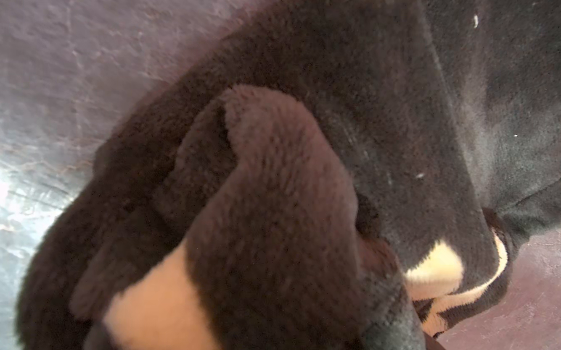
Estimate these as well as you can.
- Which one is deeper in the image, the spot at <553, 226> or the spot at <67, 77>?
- The spot at <553, 226>.
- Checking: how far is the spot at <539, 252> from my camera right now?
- The spot at <539, 252> sits about 30.4 cm away.
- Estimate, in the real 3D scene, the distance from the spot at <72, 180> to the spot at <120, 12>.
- The distance is about 5.6 cm.
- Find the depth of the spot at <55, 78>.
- Its depth is about 8.1 cm.
